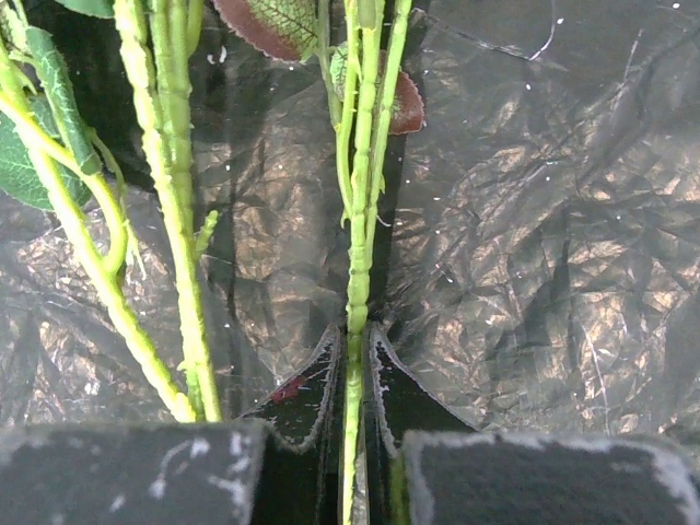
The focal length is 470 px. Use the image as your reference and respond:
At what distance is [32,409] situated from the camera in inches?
6.96

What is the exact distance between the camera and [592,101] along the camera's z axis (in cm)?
11.9

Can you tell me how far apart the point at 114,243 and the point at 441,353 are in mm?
98

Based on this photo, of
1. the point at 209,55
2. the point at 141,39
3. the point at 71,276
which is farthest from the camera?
the point at 71,276

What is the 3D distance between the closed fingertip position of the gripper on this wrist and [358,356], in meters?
0.038

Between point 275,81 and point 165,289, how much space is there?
74 millimetres

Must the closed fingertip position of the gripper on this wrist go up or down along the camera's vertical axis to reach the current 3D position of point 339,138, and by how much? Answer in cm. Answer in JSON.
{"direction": "up", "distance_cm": 5.5}

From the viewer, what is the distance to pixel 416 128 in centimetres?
12.7

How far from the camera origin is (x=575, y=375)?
14.0 centimetres

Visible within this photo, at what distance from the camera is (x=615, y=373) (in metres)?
0.137

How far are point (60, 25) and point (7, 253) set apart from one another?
77 mm

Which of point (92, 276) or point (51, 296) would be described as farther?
point (51, 296)

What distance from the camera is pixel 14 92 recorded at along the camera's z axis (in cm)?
11.6

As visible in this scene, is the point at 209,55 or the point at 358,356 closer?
the point at 358,356

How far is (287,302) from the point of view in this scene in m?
0.149

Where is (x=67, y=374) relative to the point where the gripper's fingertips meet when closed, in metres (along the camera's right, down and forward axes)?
(-0.103, 0.018, 0.021)

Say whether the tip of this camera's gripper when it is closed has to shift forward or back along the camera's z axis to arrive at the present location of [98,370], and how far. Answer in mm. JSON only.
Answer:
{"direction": "forward", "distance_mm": 19}

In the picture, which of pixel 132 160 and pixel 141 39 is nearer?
pixel 141 39

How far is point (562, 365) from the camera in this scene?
0.459ft

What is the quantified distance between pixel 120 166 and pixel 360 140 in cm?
7.5

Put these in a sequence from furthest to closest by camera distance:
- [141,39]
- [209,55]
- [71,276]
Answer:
1. [71,276]
2. [209,55]
3. [141,39]

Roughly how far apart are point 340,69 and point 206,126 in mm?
43

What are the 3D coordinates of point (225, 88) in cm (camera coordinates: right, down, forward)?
(-3.5, -4.9, 13.4)

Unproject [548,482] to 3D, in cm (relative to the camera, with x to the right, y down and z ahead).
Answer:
(1.3, 1.5, 3.0)

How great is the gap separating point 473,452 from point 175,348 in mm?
145

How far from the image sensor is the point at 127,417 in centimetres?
17.2

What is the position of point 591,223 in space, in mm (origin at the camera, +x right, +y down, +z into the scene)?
(67, -11, 127)
